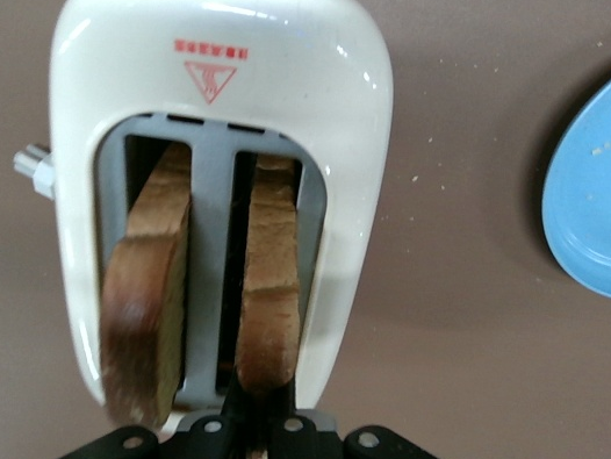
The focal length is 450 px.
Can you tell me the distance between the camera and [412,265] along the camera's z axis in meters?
0.368

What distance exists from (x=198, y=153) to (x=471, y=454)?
1.495ft

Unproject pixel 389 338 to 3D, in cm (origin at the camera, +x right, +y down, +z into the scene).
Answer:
(7.5, 9.7, 40.4)

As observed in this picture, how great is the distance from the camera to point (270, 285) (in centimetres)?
13.9

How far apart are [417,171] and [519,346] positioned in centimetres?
19.6

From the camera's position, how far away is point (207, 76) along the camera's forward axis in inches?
5.75

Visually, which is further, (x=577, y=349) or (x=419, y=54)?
(x=577, y=349)

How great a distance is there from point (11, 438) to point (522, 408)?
0.535 meters

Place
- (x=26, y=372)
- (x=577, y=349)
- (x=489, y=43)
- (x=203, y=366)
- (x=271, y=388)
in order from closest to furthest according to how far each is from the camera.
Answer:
(x=271, y=388) < (x=203, y=366) < (x=489, y=43) < (x=577, y=349) < (x=26, y=372)

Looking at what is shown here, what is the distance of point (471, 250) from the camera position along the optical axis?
360 mm

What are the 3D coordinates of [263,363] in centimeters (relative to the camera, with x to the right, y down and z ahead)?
(-1.3, 4.0, 13.6)

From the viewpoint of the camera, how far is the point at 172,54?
0.142 metres

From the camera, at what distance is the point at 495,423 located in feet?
1.478

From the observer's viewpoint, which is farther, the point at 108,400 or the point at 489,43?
the point at 489,43

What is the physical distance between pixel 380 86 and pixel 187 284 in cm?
11.1

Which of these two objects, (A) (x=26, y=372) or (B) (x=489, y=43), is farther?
(A) (x=26, y=372)

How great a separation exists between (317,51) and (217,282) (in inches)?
4.00

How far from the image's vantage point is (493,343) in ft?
1.323

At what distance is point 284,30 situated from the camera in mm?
140

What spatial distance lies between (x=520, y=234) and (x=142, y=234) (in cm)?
29.9

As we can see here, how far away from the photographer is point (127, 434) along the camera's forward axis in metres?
0.110

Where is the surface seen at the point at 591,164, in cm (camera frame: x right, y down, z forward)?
(19.8, -4.5, 31.4)

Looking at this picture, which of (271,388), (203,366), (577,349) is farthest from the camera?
(577,349)
